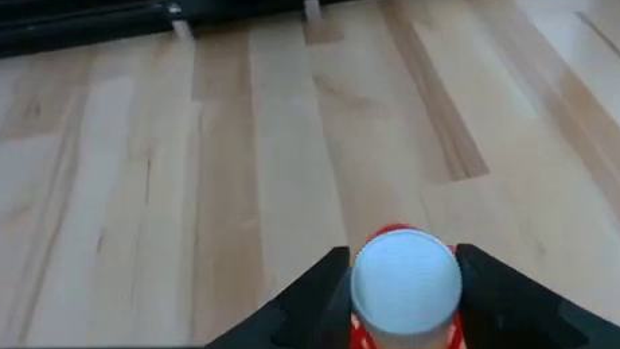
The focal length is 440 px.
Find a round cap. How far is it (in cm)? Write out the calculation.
Pixel: (406, 275)
Edges: (406, 229), (406, 336)
Size in pixels = 336 - 229 = 107 px
Actual size ~ 2.2 cm
Distance from the camera = focal length * actual size / size in pixels = 440 * 2.2 / 107 = 9.0 cm
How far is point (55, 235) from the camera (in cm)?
23.7
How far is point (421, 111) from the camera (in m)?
0.282
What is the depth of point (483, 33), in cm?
33.5
